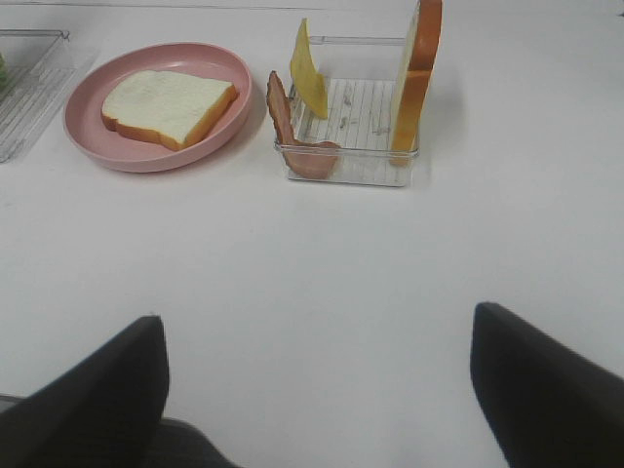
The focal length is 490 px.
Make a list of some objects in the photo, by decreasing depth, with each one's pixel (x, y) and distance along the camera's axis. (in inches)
- clear plastic tray: [41, 66]; 23.9 in
- clear plastic tray: [360, 73]; 23.0 in
- pink plate: [84, 126]; 21.1 in
- yellow cheese slice: [309, 84]; 21.1 in
- white bread slice: [171, 109]; 20.7 in
- brown bacon strip: [312, 166]; 18.3 in
- white bread slice: [422, 38]; 15.7 in

